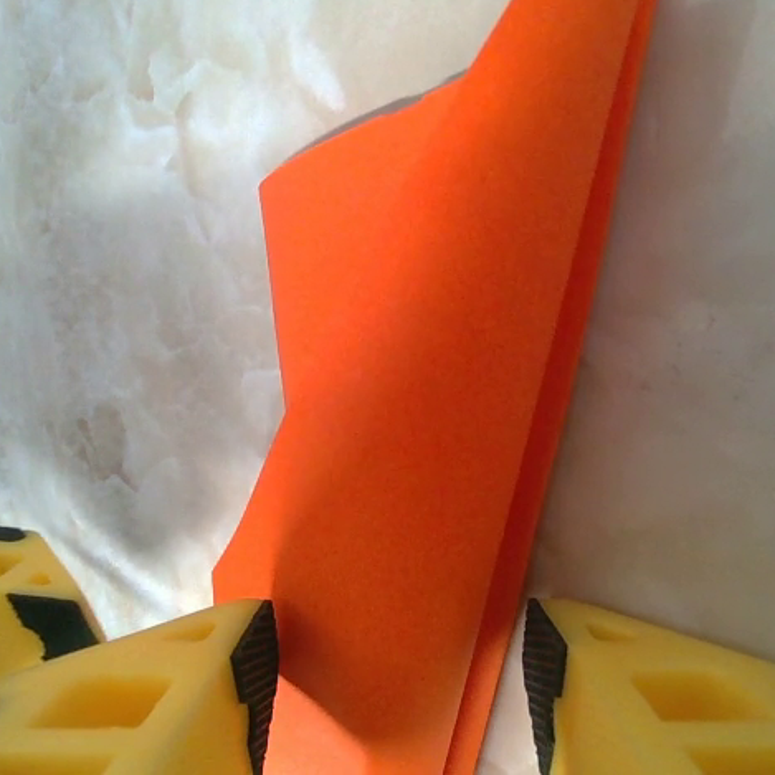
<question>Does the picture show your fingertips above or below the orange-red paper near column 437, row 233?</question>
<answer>Below</answer>
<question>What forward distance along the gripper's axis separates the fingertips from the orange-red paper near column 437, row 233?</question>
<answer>0.015 meters</answer>
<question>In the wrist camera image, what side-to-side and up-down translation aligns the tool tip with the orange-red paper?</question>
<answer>Right: 0.004 meters, then up: 0.054 meters</answer>
